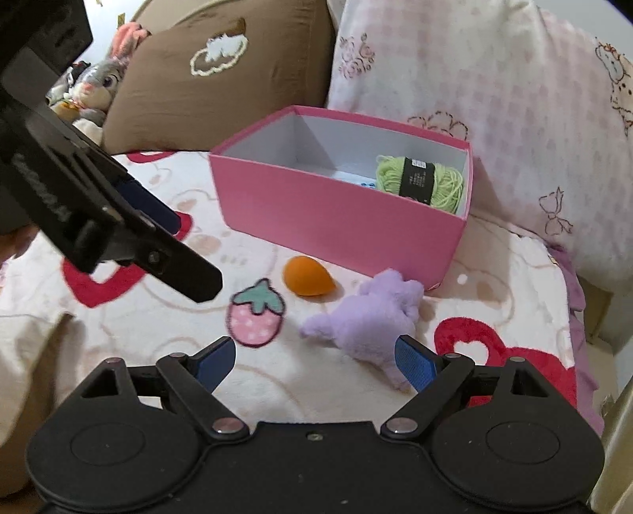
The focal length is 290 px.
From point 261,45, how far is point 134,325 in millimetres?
464

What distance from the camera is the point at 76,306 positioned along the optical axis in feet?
0.918

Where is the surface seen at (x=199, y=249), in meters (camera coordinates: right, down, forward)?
(-0.147, -0.031, 0.356)

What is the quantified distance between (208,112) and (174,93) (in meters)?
0.113

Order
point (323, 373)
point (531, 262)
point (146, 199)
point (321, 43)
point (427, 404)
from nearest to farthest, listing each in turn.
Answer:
point (427, 404), point (146, 199), point (323, 373), point (531, 262), point (321, 43)

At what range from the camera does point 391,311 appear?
24.4 centimetres

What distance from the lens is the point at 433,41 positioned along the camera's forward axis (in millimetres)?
286

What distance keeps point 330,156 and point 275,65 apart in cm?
18.6

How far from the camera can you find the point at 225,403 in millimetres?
220

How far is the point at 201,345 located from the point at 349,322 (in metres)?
0.141

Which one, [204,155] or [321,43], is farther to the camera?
[204,155]

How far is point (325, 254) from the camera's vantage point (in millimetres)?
331

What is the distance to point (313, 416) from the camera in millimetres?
214

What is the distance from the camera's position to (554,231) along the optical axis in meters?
0.325

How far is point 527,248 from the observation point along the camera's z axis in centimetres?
33.9

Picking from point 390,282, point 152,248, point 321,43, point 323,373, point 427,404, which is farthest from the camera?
point 321,43

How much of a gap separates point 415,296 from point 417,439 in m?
0.225

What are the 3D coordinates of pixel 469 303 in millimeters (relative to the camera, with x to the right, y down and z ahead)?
(167, 32, 285)

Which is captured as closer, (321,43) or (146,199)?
(146,199)

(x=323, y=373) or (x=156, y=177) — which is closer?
(x=323, y=373)

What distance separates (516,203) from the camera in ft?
1.133

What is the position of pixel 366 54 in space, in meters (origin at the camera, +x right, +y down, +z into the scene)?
(0.076, -0.318, 0.336)

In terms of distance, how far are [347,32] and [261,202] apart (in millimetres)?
310
